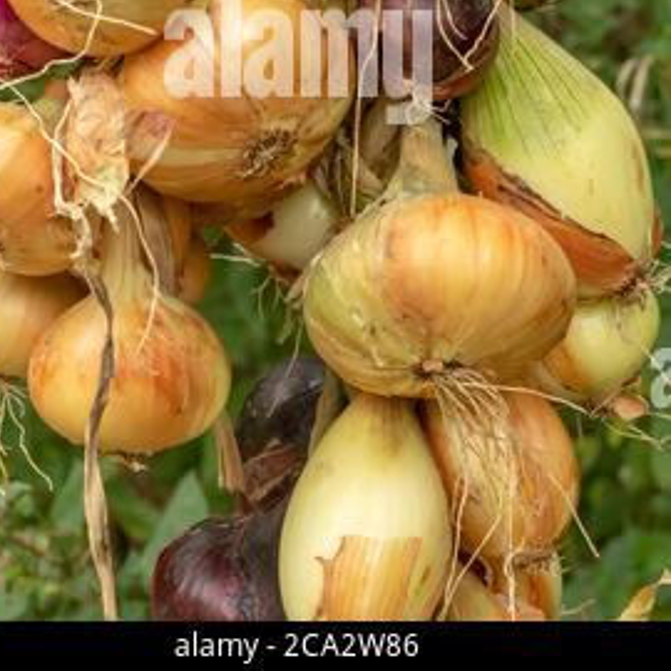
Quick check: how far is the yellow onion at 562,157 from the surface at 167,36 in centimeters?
About 14.9 cm.
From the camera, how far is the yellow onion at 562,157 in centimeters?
About 83.4 cm.
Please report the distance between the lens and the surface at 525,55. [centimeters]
About 85.8 cm.
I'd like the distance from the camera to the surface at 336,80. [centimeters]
About 79.3 cm.
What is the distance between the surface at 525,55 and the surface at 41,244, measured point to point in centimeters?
About 18.7 cm.
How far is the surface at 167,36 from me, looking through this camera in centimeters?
About 78.5 cm.
